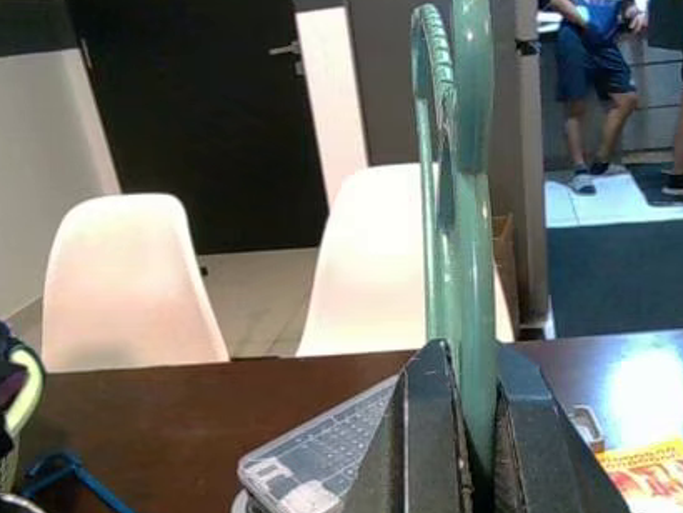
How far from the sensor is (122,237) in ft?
3.552

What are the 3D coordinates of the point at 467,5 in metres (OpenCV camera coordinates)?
(0.015, -0.030, 0.080)

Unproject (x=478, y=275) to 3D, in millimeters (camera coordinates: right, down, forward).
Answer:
(17, 3, 83)

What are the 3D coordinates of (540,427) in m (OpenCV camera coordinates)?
(0.023, 0.020, 0.076)

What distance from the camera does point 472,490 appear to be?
80 mm

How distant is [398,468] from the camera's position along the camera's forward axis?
0.246ft

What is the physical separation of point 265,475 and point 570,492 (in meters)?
0.422

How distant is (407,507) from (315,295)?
1129 millimetres

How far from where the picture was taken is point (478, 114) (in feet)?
0.265

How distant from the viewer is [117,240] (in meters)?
1.085

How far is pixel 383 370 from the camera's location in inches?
25.98

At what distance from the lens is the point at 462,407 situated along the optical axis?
0.083m

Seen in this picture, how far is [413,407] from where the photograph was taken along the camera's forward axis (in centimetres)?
8.2

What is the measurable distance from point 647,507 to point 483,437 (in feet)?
1.285

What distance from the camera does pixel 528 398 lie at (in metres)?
0.080

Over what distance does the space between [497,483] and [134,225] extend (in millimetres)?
1057
